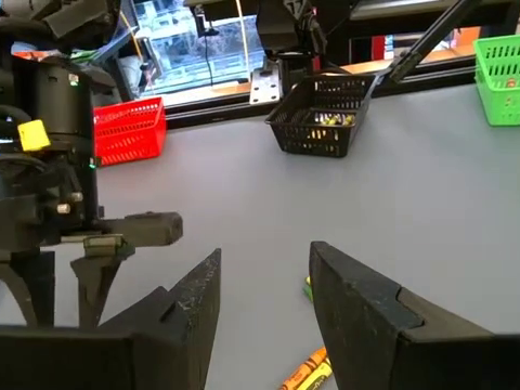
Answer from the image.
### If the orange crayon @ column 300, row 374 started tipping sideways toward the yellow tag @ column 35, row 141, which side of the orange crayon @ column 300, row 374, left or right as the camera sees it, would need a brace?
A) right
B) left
B)

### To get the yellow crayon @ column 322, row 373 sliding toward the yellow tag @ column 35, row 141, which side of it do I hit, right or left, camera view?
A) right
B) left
A)

